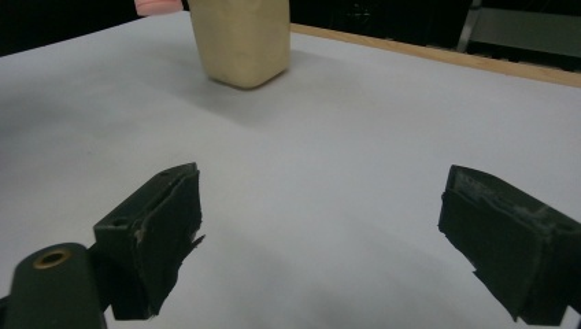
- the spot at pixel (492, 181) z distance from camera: 79 millimeters
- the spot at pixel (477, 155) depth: 227 millimeters
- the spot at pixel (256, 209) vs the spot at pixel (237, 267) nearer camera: the spot at pixel (237, 267)
